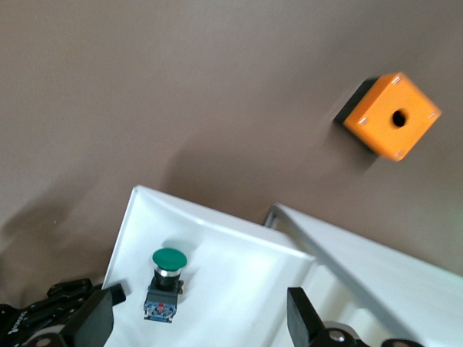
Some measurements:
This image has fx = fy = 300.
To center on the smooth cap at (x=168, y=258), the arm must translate left.
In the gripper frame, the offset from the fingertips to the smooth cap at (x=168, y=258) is 1.6 inches to the left, 1.3 inches down and 5.6 inches forward.
